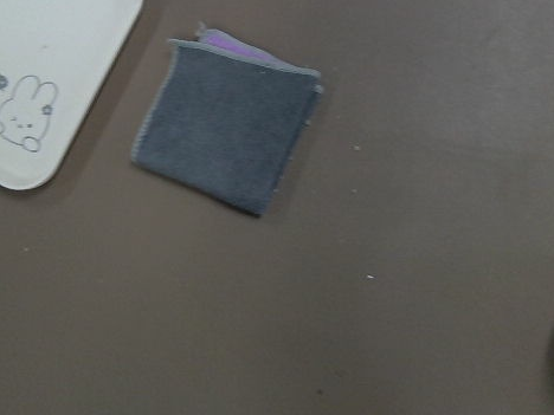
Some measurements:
Roughly how far is the surface at (412, 44) from the surface at (350, 203) in the actual scene? Answer in a sentence.
distance from the surface at (412, 44) to the surface at (350, 203) is roughly 142 mm
Roughly how far is the surface at (395, 364) from the surface at (75, 205) in the actual scene? Answer in a sentence.
distance from the surface at (395, 364) to the surface at (75, 205) is roughly 288 mm
Roughly how far is the surface at (40, 360) from the surface at (528, 25) in the actual scene? Answer in a sentence.
distance from the surface at (40, 360) to the surface at (528, 25) is roughly 476 mm
